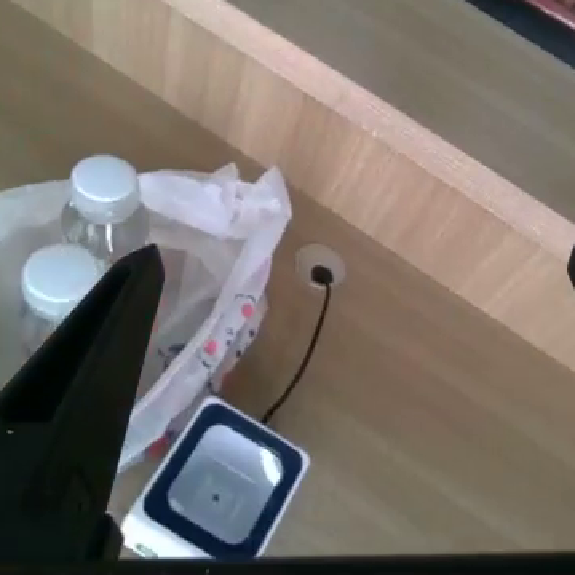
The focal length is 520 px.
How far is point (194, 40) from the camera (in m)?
0.529
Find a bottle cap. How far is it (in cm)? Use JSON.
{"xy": [106, 182], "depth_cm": 29.7}
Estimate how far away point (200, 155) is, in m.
0.588
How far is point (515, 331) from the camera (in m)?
0.588
